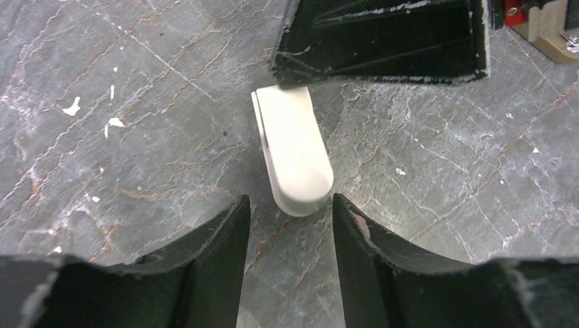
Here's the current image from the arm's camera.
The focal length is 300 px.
Input: Give me the depth of the white stapler near x=300, y=172.
(1) 19cm (2) 12cm
Output: 2
